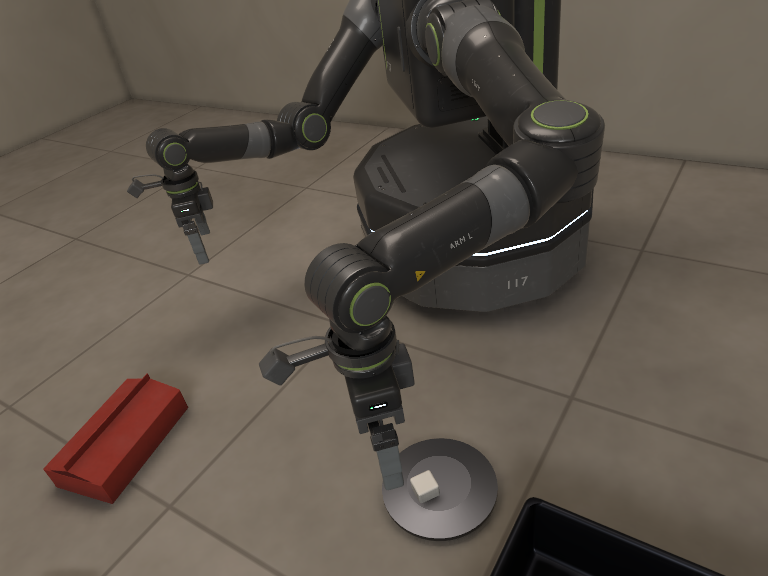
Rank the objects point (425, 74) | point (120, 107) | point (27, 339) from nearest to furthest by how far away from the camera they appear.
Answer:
point (425, 74) < point (27, 339) < point (120, 107)

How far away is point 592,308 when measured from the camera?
4.032 ft

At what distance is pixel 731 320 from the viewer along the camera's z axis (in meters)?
1.15

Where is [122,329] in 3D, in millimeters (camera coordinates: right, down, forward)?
(-611, 97, 1384)

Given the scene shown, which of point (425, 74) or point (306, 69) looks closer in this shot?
point (425, 74)

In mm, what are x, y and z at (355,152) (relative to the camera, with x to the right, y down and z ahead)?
(-98, -465, 2032)

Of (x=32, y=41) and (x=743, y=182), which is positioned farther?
(x=32, y=41)

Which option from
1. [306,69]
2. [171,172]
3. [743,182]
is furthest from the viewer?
[306,69]

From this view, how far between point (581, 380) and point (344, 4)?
5.012 feet

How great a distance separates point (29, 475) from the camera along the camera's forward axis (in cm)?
106.5

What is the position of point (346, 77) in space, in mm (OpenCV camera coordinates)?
(-78, -440, 1240)

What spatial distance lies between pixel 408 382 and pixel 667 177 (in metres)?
1.32

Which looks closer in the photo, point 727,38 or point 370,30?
point 370,30

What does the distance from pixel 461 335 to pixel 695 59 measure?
99.7 centimetres

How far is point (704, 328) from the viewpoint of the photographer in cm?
114.1

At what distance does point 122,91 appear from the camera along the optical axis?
2868 mm

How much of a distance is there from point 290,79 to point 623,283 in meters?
1.57

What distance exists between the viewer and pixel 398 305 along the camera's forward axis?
1321mm

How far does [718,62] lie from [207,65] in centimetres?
191.8

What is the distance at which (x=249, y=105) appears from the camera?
2507mm

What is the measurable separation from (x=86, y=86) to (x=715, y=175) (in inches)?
102.09

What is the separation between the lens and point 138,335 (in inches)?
53.44

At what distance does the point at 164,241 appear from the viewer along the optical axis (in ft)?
5.58
